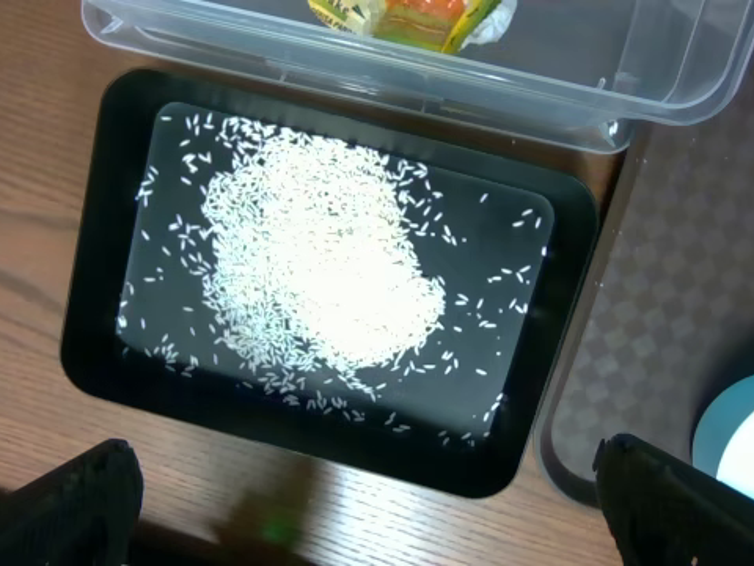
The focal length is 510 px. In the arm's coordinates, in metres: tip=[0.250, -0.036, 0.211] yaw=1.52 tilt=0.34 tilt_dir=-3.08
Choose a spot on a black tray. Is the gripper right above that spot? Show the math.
Black tray: pixel (465, 466)
Where the gripper would land: (375, 295)
Error right in the picture ~ 0.056 m
Error up in the picture ~ -0.104 m
Picture right, in the arm's axes = (cos(yaw), sin(yaw)) = (cos(1.52), sin(1.52)) = (0.051, 0.999)
Picture up, in the arm's axes = (-sin(yaw), cos(yaw)) = (-0.999, 0.051)
Move = error right * picture right + error up * picture up = 0.056 * (0.051, 0.999) + (-0.104) * (-0.999, 0.051) = (0.107, 0.051) m
Target = tip + move = (0.250, -0.036) + (0.107, 0.051) = (0.357, 0.015) m
Distance to move = sqrt(0.107**2 + 0.051**2) = 0.119 m
Lined up (within 0.02 m)? 0.119 >= 0.02, so no
